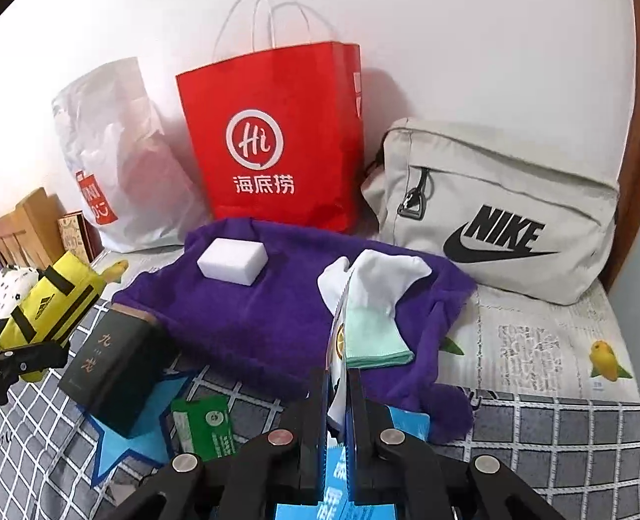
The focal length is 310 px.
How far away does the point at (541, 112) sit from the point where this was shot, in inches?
13.5 inches

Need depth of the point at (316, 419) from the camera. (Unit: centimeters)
8.2 centimeters

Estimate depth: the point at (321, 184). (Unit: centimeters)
38.4 centimeters

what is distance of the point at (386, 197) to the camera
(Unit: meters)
0.383 meters

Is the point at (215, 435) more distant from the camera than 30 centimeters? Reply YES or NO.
NO

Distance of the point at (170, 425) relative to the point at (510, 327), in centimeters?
37.1 centimeters

